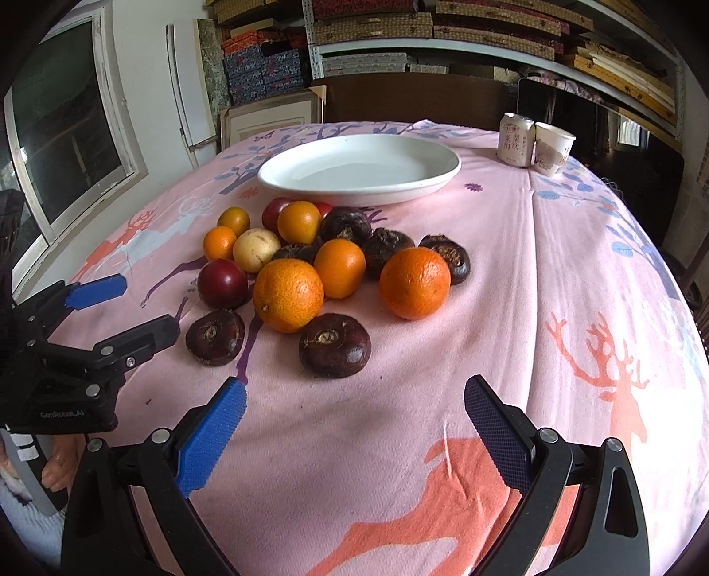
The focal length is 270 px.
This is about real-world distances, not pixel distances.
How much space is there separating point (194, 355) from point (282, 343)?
0.198ft

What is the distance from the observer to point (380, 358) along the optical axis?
161mm

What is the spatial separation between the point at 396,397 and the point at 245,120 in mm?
1561

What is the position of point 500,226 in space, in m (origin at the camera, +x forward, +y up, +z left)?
(0.242, 0.077, -0.146)

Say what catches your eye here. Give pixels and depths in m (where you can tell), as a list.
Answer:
- large orange [288,294]: 0.152 m
- window [61,137]
- drink can [514,139]: 0.333 m
- dark chestnut [334,345]: 0.147 m
- paper cup [551,148]: 0.298 m

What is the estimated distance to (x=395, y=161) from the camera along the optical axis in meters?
0.360

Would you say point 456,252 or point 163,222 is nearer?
point 456,252

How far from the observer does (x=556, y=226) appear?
0.771 feet

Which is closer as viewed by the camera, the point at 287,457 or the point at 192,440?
the point at 192,440

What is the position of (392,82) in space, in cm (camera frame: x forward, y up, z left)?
(89.5, 95.4, -15.9)

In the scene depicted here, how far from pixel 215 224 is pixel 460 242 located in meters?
0.280

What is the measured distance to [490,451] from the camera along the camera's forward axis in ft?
0.259

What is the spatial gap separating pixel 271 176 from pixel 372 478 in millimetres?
341

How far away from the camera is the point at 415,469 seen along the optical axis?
11.0 centimetres

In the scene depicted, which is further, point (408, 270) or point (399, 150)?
point (399, 150)

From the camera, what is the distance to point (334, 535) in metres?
0.090

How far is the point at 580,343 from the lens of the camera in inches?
5.55

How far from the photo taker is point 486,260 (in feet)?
0.689
